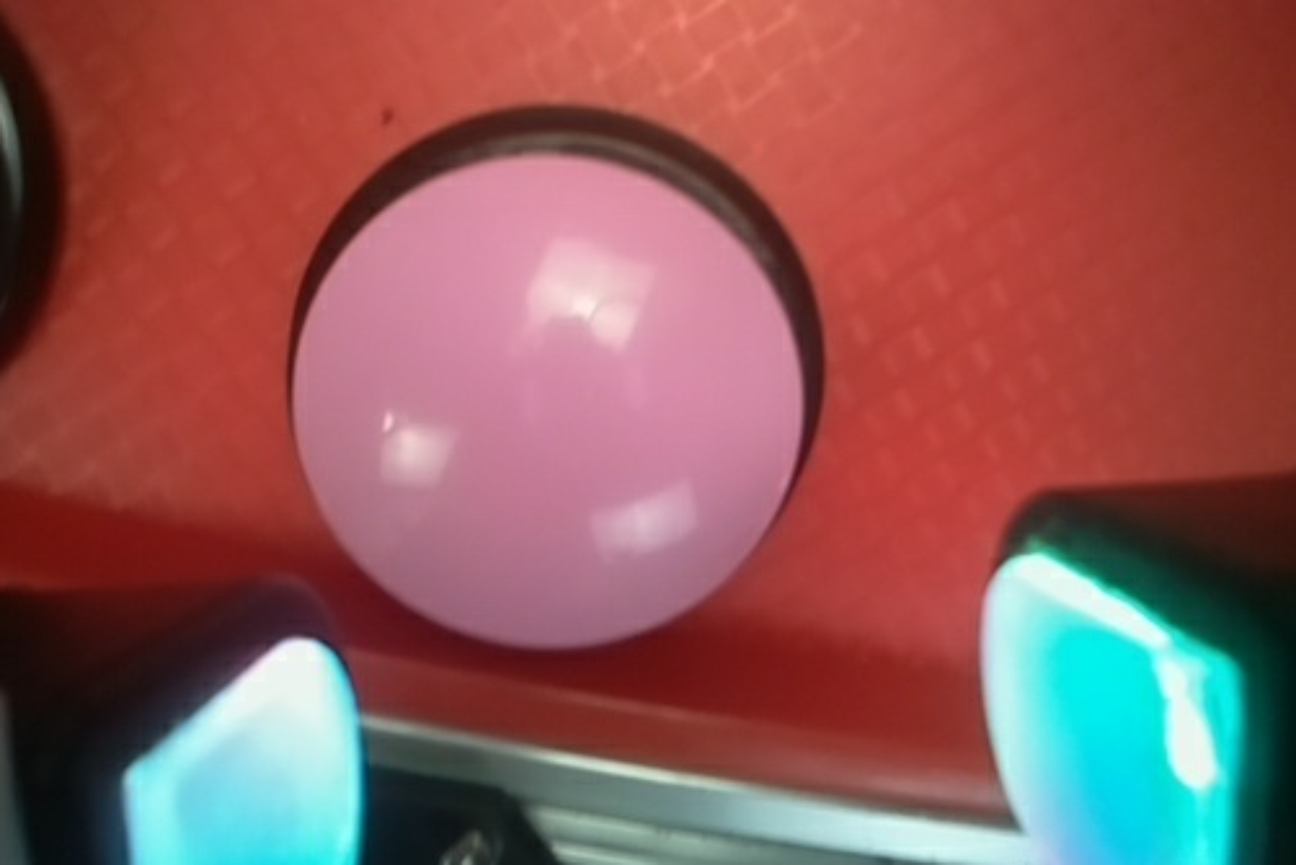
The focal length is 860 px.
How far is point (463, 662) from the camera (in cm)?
14.6
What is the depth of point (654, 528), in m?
0.12
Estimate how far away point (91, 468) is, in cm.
14.7
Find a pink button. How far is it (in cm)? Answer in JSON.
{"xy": [546, 417], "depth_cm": 11.6}
